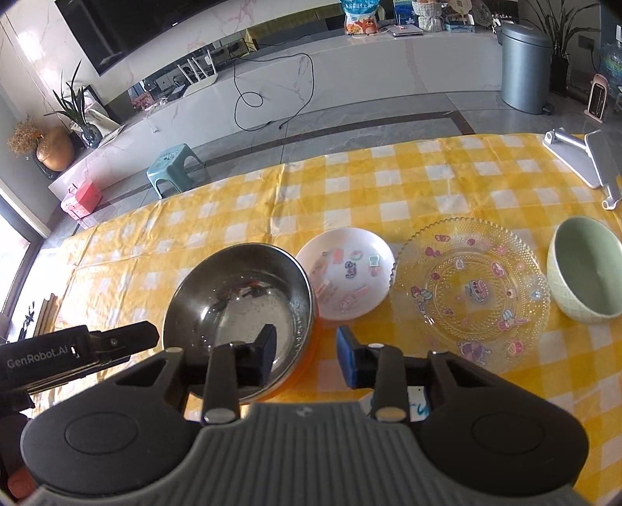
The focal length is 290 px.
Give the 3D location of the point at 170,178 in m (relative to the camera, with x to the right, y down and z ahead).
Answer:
(-0.604, -0.371, 1.160)

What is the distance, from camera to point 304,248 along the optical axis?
291mm

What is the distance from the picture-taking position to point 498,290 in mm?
216

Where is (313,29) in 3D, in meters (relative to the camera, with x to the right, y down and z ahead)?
(0.036, -1.224, 1.178)

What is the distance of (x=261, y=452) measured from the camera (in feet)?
0.148

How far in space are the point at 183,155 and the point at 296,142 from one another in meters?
0.518

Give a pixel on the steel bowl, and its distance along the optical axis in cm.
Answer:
(239, 307), 22.0 cm

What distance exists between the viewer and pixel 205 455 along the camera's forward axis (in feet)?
0.138

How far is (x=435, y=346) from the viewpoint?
8.27 inches

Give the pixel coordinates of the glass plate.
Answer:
(472, 291)

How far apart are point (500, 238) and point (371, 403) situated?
9.75 inches

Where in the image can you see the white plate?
(346, 278)

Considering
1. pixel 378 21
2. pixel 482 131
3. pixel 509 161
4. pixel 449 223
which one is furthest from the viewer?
pixel 378 21

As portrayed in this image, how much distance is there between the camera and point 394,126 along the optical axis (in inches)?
42.02

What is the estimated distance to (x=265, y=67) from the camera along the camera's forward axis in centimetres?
110.7

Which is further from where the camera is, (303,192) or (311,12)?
(311,12)

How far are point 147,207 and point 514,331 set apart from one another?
1.869 ft

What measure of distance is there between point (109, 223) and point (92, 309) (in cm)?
21.6

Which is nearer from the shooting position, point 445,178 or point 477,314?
point 477,314

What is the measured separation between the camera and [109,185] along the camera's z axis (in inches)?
65.32

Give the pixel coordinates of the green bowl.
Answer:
[583, 267]
